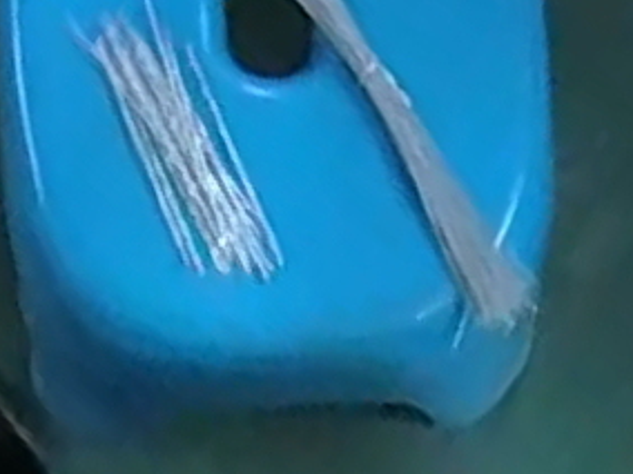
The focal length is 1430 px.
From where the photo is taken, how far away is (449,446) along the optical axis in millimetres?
677

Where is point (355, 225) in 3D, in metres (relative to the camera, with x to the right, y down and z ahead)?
(0.014, -0.004, 0.515)

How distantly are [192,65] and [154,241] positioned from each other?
0.219 feet

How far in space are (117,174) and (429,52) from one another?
0.12 meters

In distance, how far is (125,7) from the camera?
52.1 centimetres

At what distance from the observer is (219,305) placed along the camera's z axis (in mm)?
516

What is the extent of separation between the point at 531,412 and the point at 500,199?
0.20 metres

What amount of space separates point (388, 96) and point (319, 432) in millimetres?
214

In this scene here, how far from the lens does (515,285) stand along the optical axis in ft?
1.68

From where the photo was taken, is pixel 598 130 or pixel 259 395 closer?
pixel 259 395

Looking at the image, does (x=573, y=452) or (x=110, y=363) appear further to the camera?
(x=573, y=452)

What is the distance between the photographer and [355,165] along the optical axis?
0.51 m

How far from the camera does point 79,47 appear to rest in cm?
51.9

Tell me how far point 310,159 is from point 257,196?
0.02 metres

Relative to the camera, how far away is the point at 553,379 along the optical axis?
690 mm

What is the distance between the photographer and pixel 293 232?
1.682 feet

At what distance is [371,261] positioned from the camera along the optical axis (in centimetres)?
52.0

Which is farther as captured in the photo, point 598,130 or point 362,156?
point 598,130

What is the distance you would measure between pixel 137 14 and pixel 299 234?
0.10 metres

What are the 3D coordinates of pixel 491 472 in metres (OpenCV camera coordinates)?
(0.082, 0.111, 0.677)

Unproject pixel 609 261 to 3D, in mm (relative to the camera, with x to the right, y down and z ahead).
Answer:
(143, 12, 704)
